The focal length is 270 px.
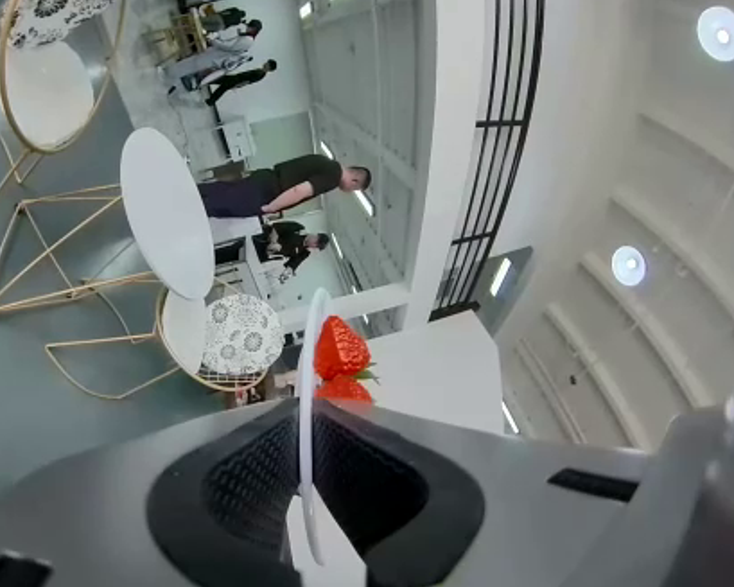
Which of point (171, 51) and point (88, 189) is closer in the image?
point (88, 189)

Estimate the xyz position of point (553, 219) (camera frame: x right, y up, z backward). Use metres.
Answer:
(2.914, 1.052, -3.882)

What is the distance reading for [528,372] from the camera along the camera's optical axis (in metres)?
6.874

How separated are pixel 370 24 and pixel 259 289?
3.502 meters

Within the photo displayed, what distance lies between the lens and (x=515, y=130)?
8.225 ft

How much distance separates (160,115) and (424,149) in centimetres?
290.6

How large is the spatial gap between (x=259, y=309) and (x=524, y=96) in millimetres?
3100

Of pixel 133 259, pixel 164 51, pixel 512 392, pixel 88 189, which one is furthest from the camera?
pixel 512 392

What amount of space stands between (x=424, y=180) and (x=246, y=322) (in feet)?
6.948

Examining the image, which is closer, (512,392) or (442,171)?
(442,171)

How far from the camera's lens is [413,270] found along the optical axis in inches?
132.57

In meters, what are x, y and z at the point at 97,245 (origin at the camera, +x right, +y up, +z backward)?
(-1.191, 0.199, -0.829)

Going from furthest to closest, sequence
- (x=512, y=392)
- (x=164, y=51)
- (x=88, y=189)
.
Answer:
(x=512, y=392) → (x=164, y=51) → (x=88, y=189)

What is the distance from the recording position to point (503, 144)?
2.609 metres

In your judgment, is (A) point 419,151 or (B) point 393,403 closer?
(A) point 419,151

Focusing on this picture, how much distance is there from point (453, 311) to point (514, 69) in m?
3.490

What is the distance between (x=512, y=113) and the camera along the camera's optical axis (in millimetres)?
2338

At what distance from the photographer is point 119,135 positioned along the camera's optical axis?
1035 mm

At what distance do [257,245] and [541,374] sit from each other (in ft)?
23.289

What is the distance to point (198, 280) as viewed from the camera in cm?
64.5

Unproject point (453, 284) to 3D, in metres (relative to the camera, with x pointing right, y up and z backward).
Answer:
(1.317, 0.126, -4.207)

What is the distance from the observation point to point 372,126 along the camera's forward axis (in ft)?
11.780

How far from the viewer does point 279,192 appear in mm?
1598
